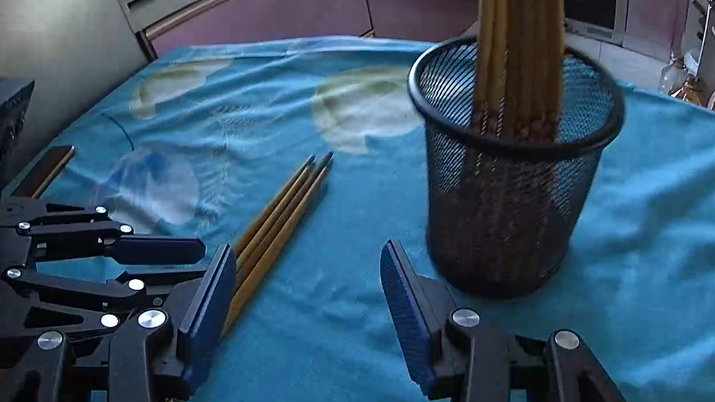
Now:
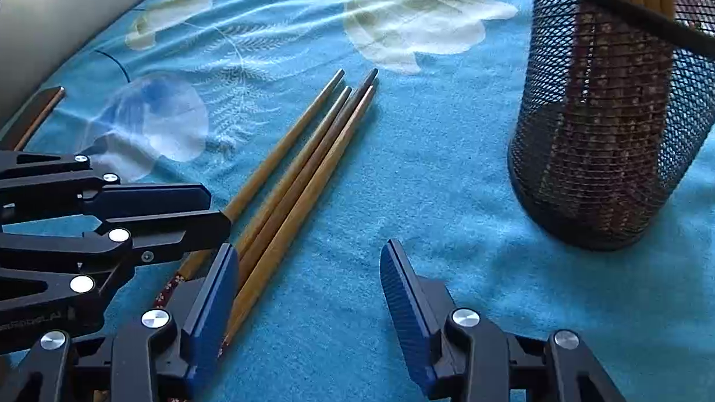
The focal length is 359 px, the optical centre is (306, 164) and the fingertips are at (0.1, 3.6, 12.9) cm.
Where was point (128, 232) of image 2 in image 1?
[143, 282]
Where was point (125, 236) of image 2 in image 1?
[141, 286]
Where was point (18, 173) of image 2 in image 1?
[49, 220]
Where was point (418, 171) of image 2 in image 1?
[356, 234]
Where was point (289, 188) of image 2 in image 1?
[256, 247]
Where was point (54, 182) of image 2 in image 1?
[80, 230]
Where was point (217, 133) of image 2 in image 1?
[205, 202]
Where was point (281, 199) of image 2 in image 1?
[250, 256]
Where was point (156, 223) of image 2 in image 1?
[164, 276]
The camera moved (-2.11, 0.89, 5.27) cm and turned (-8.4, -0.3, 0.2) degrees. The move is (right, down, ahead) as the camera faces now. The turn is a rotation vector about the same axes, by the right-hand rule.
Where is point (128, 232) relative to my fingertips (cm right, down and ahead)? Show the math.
Same point in image 1: (143, 282)
Lens distortion: too large to triangulate
Depth by eye: about 11.6 cm
Right of the camera: about -6.4 cm
Down from the camera: about 2.5 cm
Offset = (right, down, depth) - fingertips = (-6.4, 2.5, 11.6) - (0.1, 3.6, 12.9) = (-6.5, -1.1, -1.3) cm
Between the fingers? no
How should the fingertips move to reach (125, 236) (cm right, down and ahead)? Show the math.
Same point in image 1: (141, 286)
Lens distortion: too large to triangulate
Depth by eye: about 11.3 cm
Right of the camera: about -6.3 cm
Down from the camera: about 2.5 cm
Offset = (right, down, depth) - fingertips = (-6.3, 2.5, 11.3) - (0.1, 3.6, 12.9) = (-6.4, -1.1, -1.6) cm
Between the fingers? no
